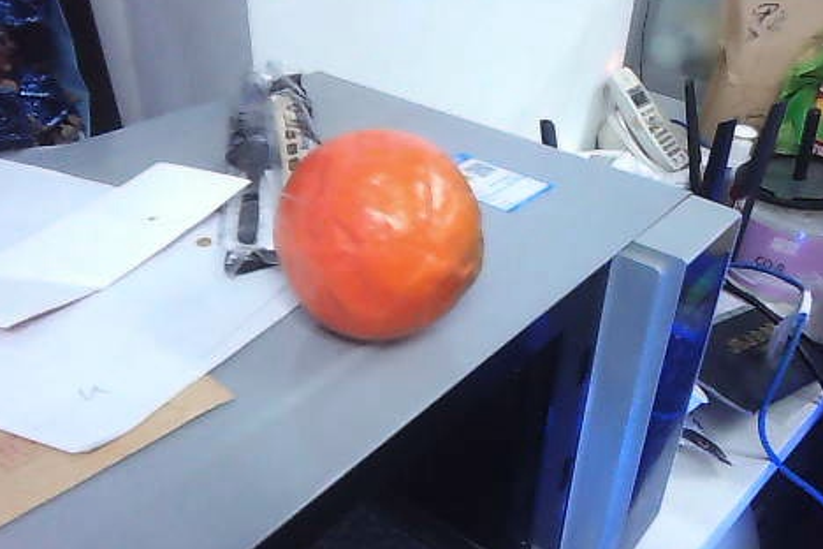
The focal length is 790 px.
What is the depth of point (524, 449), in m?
0.44
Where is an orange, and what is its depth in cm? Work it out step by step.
Location: (380, 241)
Edges: (332, 139), (425, 325)
Apparent span = √((425 - 332)² + (325 - 139)²) = 208 px
Actual span ≈ 7.3 cm
Depth = focal length × actual span / apparent span = 790 × 7.3 / 208 = 27.7 cm
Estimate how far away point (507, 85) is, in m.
0.91
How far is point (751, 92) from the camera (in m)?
1.03
